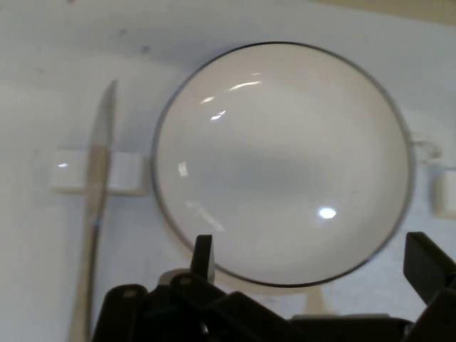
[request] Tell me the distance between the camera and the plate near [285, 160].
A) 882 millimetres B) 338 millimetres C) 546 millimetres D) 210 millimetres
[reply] B
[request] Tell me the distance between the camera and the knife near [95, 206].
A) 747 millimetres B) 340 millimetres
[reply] B
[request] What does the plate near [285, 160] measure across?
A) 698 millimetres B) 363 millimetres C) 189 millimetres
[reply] C
